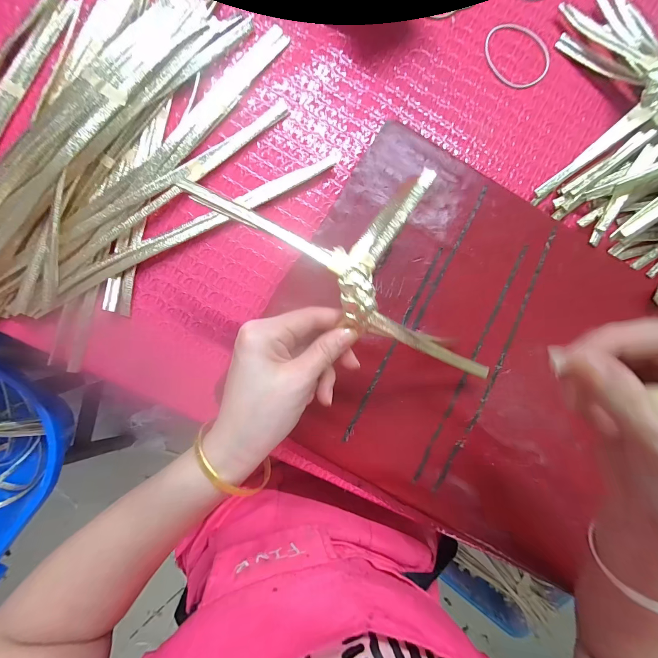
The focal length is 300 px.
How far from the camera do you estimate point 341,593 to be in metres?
0.20

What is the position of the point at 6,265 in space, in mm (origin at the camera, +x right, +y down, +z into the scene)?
(-272, -54, 256)

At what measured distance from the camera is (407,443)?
28.0 cm

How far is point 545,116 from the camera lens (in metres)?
0.32

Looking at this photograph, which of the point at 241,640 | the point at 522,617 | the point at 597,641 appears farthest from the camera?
the point at 522,617

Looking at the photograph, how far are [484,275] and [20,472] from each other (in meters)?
0.81

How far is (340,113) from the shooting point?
303mm

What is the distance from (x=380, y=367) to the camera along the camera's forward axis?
0.921ft

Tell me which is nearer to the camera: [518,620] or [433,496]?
[433,496]

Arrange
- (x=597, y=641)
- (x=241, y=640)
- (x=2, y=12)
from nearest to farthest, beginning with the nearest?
(x=241, y=640), (x=597, y=641), (x=2, y=12)

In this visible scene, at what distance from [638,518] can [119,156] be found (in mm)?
452

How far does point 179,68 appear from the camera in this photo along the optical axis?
27.5cm

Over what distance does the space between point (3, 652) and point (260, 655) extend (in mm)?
156

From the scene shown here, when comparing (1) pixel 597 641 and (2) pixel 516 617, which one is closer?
(1) pixel 597 641

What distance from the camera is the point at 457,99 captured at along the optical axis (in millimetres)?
313

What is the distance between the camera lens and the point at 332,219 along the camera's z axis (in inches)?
11.01

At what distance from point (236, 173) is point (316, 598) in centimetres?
34.8

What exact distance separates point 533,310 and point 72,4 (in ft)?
1.69

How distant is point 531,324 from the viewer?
29.2 cm

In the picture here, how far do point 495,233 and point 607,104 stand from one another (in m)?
0.21

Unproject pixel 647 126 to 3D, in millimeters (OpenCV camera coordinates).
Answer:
(313, -199, 298)

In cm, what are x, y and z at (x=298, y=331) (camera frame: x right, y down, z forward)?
(-1.8, 0.2, 18.5)

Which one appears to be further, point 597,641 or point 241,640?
point 597,641
